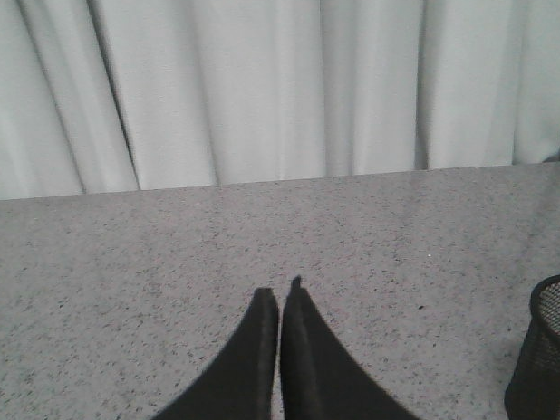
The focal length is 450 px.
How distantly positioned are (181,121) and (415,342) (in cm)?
37.7

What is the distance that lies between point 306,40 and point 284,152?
148 millimetres

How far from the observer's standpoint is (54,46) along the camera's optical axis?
20.31 inches

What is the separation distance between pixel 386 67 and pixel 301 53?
0.115 m

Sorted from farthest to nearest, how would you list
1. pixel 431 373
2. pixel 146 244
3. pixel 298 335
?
1. pixel 146 244
2. pixel 431 373
3. pixel 298 335

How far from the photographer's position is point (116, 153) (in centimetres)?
57.3

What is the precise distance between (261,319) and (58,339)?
1.177ft

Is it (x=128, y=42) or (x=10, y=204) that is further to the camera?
(x=10, y=204)

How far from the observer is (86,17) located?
0.497 metres

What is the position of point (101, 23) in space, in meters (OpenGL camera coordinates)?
(-0.202, 0.211, -0.504)

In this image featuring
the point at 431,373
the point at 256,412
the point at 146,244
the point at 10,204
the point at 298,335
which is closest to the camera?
the point at 256,412

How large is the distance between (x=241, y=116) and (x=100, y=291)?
28.8 cm

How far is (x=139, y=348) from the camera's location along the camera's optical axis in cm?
37.8

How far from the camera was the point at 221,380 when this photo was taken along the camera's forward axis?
0.240ft

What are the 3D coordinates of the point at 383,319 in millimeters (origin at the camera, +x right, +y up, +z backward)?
(92, -97, -403)

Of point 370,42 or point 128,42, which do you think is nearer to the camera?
point 128,42

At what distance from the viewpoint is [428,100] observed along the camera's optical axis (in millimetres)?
619

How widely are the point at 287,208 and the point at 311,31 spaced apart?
0.217 m

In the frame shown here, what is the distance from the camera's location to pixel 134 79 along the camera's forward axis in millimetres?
530

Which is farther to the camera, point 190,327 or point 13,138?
point 13,138

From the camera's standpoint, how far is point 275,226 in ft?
1.733

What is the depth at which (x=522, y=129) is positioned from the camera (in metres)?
0.671

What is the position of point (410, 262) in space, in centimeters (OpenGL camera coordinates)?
(13.7, -5.4, -47.0)
